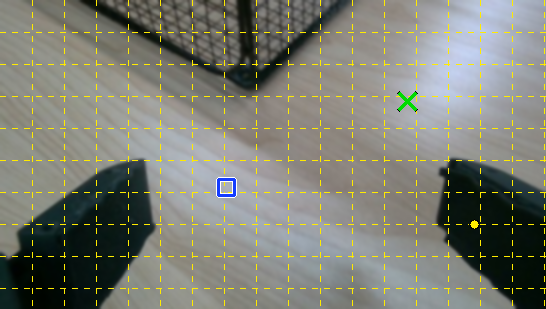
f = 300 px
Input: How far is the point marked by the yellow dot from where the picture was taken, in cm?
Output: 7.6
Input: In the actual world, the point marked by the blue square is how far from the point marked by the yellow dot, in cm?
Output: 11.0
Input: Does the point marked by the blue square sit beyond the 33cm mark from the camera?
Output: No.
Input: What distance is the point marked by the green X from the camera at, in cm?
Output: 18.8
